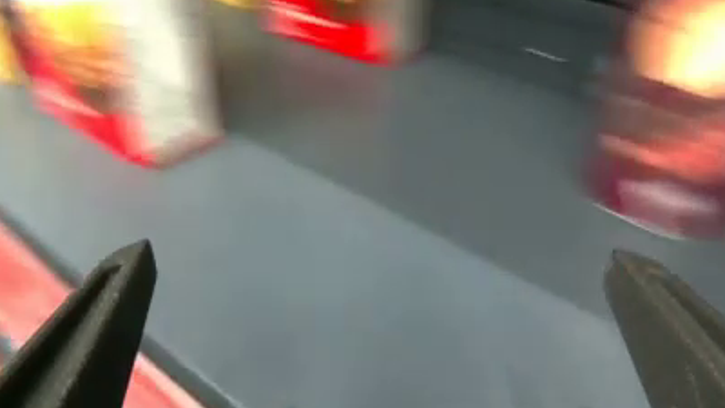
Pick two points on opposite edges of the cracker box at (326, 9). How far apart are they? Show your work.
Real size ≈ 11.6 cm
Endpoints: (265, 9), (425, 9)
Size in the image = 425 − 265 = 160 px
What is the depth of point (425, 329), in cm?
21.8
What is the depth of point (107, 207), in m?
0.278
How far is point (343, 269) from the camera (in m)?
0.242
